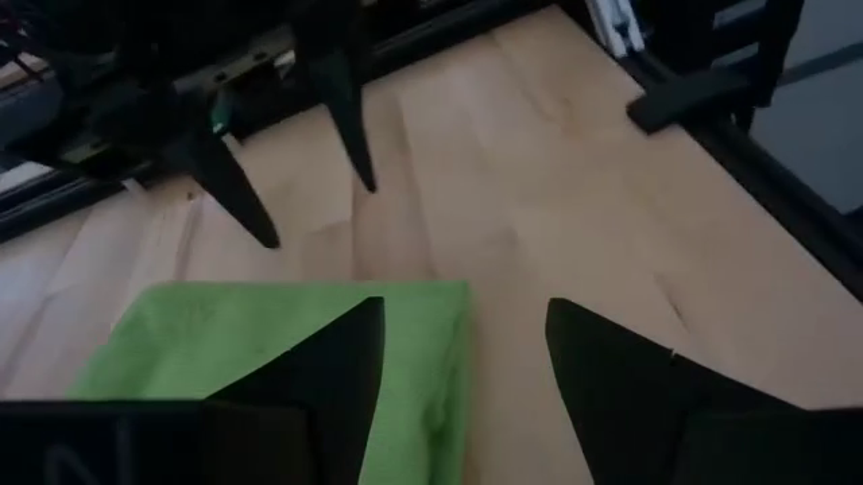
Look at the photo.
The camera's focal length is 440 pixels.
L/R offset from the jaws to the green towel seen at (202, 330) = 13.4 cm to the left
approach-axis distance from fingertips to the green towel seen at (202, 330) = 10.4 cm
